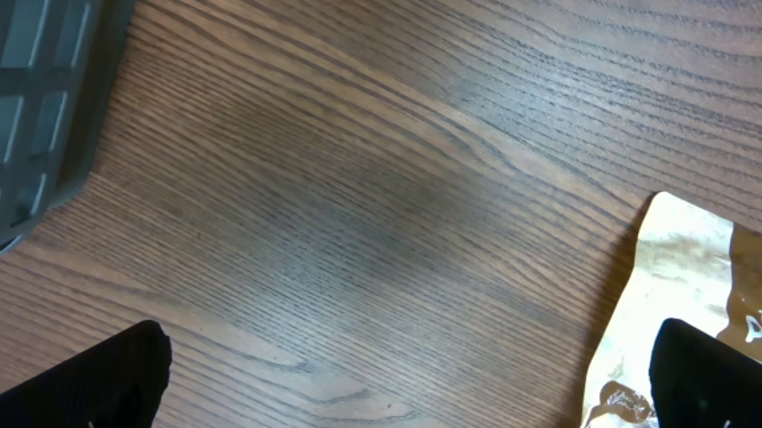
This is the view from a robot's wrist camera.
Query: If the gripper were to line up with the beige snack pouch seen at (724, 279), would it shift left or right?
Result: Right
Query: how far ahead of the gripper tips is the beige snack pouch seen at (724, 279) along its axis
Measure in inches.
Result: 4.3 in
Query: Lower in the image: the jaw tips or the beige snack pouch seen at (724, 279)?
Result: The jaw tips
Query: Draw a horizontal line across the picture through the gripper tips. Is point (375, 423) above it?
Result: No
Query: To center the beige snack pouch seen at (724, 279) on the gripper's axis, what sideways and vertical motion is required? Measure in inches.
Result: 6.7 in to the right; 2.6 in down
